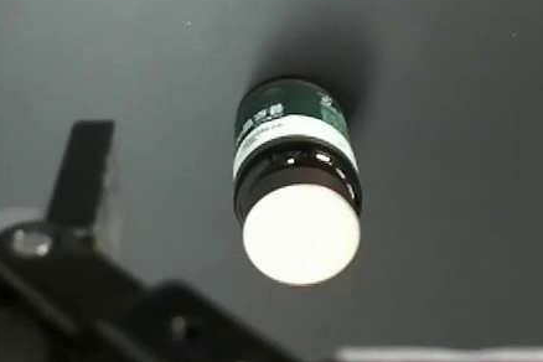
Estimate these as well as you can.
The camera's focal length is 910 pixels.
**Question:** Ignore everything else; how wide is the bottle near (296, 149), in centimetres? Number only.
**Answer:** 6.1

